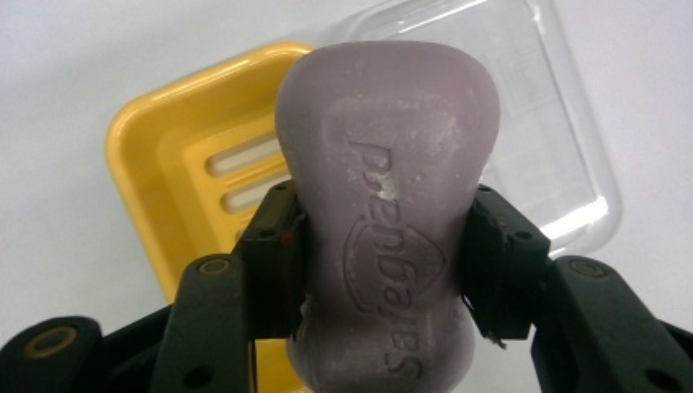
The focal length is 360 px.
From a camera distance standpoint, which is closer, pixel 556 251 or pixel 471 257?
pixel 471 257

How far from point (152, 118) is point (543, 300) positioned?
0.136 m

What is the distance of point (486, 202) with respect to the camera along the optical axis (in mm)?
85

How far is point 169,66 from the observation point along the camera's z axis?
159 mm

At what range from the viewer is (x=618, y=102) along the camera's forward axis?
0.548 ft

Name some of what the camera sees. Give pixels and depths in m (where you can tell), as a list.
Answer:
- yellow soap dish (175,164): 0.148 m
- clear plastic lid (548,131)

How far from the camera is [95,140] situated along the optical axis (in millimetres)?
161

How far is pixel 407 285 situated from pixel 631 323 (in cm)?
3.9

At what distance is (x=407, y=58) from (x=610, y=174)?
149 mm

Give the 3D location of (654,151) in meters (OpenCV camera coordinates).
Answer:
(0.148, -0.022, 0.170)

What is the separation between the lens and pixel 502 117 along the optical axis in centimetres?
16.6

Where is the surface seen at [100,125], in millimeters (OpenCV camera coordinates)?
(-113, -33, 161)

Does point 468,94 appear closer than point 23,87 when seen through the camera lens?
Yes

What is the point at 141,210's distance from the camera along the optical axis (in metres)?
0.127

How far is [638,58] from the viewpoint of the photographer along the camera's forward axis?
0.544ft

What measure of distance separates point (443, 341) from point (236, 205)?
107 mm

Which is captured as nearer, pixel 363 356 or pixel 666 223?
pixel 363 356

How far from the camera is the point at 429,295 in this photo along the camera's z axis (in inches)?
3.14
